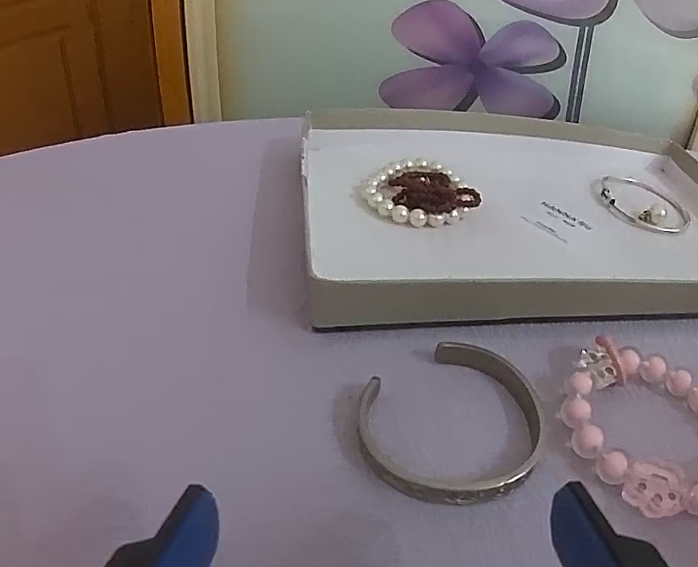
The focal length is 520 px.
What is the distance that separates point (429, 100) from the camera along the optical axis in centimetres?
73.9

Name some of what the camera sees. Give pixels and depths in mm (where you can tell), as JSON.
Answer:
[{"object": "silver cuff", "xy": [448, 435], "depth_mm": 174}, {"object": "pearl bracelet", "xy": [419, 202]}, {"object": "grey tray", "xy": [558, 304], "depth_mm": 211}, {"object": "pink bead bracelet", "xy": [660, 439]}, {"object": "thin silver bangle", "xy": [643, 206]}]

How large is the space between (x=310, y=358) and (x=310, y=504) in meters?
0.064

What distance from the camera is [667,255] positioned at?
27.3 centimetres

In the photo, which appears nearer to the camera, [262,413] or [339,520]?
[339,520]

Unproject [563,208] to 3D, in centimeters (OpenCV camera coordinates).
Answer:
(13.1, -5.0, 30.2)

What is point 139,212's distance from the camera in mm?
293

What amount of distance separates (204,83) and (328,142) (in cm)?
42.6

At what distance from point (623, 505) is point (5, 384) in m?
0.254

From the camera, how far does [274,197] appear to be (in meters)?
0.303

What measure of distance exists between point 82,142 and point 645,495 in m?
0.453

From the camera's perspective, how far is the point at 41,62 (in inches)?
42.52

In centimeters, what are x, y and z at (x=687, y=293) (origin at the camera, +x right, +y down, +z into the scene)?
(16.2, -0.1, 21.3)

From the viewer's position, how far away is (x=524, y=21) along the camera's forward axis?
2.160 ft

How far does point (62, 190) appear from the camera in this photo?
12.75 inches

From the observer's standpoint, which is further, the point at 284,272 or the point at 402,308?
the point at 284,272

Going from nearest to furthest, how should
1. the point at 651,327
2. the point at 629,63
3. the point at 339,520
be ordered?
1. the point at 339,520
2. the point at 651,327
3. the point at 629,63

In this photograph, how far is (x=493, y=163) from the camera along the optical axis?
33.7 cm
